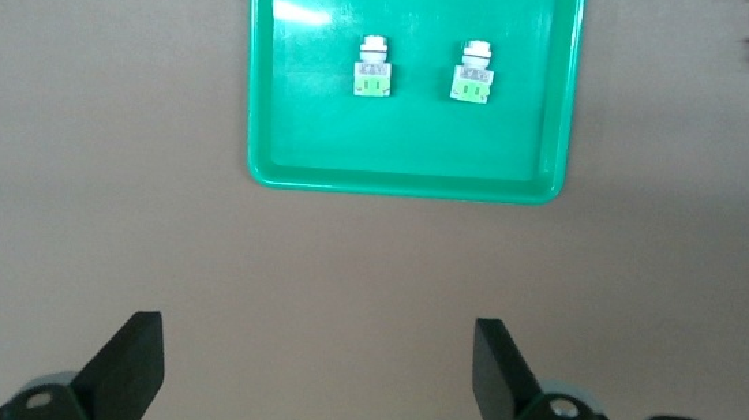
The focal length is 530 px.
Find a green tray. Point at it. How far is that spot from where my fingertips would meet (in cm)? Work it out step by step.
Where the fingertips would meet: pixel (319, 348), depth ≈ 16.4 cm
Green tray: pixel (422, 143), depth ≈ 58.2 cm
Forward = object depth - fingertip depth = 58.2 - 16.4 = 41.8 cm
Right of the fingertips ≈ 8.7 cm
Down from the fingertips ≈ -6.8 cm
Total distance = √(forward² + right² + down²) = √(41.8² + 8.7² + (-6.8)²) = 43.2 cm
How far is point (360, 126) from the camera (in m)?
0.584
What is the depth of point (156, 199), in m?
0.617
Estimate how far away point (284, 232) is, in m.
0.613
